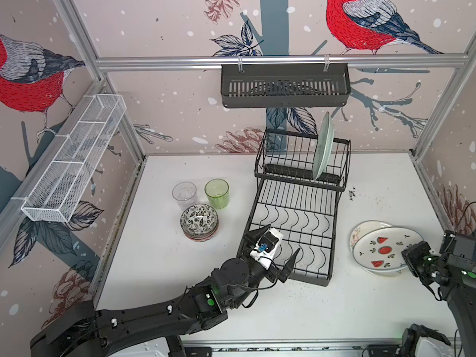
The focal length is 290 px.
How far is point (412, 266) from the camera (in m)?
0.752
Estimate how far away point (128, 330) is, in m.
0.467
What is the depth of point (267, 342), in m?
0.796
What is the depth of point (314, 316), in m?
0.845
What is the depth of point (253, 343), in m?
0.792
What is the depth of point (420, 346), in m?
0.635
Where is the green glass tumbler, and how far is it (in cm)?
(218, 196), 99.0 cm
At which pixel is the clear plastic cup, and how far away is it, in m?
(186, 194), 1.067 m
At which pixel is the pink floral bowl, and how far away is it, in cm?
(196, 219), 97.4 cm
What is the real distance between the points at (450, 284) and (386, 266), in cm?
25.0
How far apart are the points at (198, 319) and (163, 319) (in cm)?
7.0
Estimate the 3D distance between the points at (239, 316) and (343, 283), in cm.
32.8
